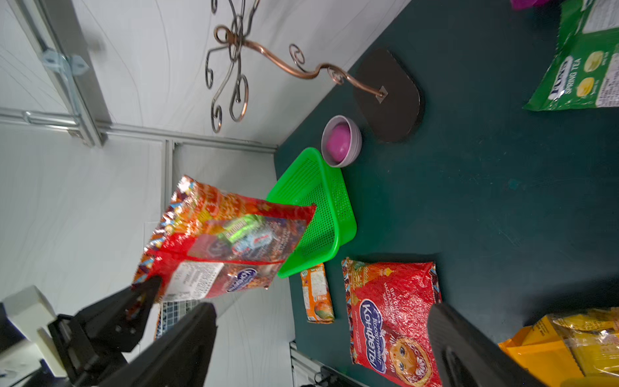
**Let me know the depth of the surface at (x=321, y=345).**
About 66.0 cm

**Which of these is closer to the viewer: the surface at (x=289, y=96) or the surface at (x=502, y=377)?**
The surface at (x=502, y=377)

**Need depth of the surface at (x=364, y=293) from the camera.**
About 47.1 cm

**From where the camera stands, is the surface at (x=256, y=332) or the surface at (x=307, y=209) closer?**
The surface at (x=307, y=209)

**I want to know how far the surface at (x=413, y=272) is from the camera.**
About 39.5 cm

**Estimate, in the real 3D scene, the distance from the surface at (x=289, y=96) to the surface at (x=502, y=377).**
About 72.4 cm

